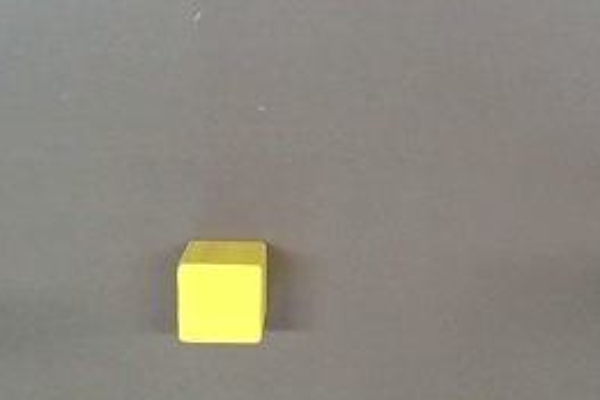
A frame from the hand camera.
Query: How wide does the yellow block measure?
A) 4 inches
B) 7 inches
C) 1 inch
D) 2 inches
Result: D
